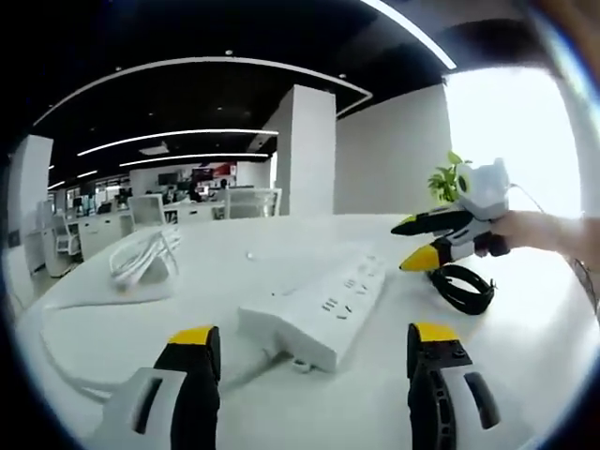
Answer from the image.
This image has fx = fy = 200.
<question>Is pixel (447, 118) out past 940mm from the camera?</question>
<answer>Yes</answer>
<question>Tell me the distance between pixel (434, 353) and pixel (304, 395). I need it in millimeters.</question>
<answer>About 79mm</answer>
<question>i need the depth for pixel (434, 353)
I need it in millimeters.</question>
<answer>About 64mm</answer>
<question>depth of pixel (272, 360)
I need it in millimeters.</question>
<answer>About 122mm</answer>
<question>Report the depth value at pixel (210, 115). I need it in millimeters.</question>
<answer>About 3102mm</answer>
